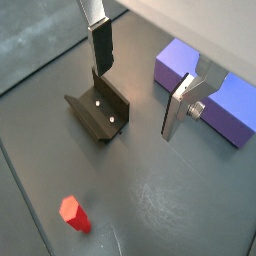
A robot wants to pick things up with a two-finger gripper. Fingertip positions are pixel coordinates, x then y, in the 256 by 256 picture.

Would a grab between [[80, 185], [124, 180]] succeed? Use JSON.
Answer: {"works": false, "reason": "misses"}

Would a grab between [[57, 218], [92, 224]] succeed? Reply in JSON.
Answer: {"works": true}

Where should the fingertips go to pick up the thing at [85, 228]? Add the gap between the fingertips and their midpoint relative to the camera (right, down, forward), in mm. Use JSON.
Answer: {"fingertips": [[64, 235], [86, 197]], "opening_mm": 43, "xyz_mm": [-66, 88, 208]}

